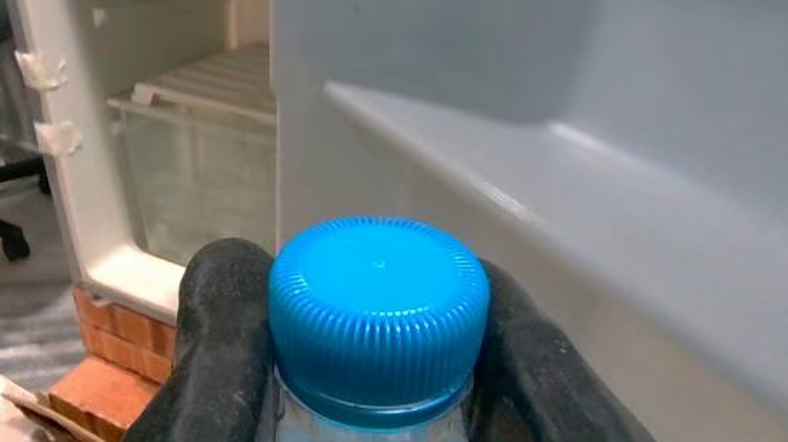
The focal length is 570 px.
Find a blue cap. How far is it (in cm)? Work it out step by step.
Pixel: (377, 297)
Edges: (270, 324), (486, 324)
Size in pixels = 486 - 270 = 216 px
Actual size: about 2.7 cm
Depth = focal length * actual size / size in pixels = 570 * 2.7 / 216 = 7.1 cm
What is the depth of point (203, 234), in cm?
78.0
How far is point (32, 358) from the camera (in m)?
1.00
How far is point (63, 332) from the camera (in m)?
1.05
